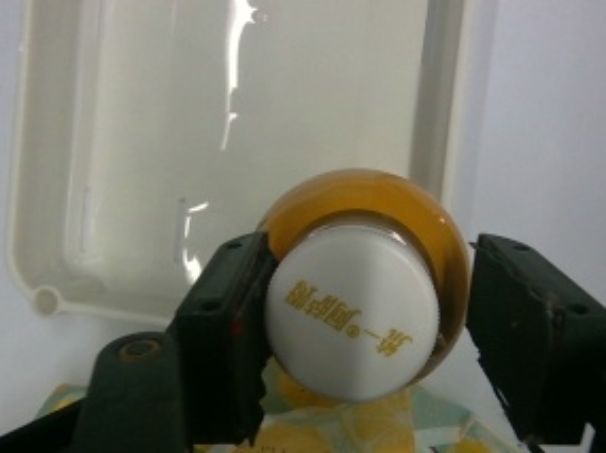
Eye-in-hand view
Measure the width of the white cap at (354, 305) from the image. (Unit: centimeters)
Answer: 3.2 centimeters
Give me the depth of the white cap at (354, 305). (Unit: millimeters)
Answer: 85 millimeters
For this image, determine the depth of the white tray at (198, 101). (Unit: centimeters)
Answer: 24.3 centimeters
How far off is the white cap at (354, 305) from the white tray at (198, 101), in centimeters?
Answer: 19.7 centimeters
